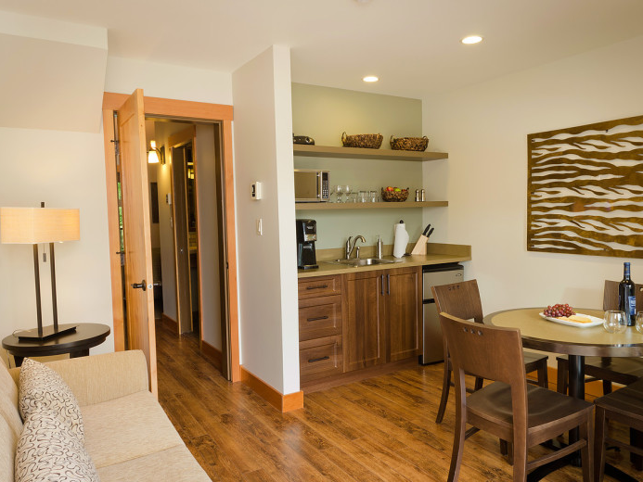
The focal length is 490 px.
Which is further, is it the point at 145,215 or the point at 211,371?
the point at 211,371

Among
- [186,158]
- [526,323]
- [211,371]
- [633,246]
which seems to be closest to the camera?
[526,323]

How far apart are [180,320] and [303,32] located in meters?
3.66

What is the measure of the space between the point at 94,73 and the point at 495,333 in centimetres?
273

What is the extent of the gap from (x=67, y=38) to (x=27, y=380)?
6.39 ft

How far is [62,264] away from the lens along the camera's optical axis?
11.0 ft

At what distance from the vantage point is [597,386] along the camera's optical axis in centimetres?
347

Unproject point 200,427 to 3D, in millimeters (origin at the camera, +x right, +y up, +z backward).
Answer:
(-767, -1191, -3156)

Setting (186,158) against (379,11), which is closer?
(379,11)

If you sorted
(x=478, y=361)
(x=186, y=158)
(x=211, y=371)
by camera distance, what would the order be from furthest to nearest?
1. (x=186, y=158)
2. (x=211, y=371)
3. (x=478, y=361)

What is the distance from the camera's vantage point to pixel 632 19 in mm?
2870

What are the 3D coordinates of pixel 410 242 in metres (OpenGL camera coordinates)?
(0.90, -0.01, -4.93)

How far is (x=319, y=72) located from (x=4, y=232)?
2464 millimetres

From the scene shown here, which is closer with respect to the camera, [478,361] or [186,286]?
[478,361]

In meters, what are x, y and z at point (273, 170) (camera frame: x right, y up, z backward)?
(-0.33, 0.48, -3.35)

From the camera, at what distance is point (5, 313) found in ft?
10.4

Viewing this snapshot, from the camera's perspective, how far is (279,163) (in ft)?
10.8

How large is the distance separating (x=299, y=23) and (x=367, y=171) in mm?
1947

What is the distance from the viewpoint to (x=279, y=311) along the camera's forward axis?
133 inches

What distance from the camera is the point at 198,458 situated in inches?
109

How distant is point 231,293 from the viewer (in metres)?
4.02

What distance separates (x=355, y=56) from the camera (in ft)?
11.5

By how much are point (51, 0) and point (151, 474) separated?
2.31 metres
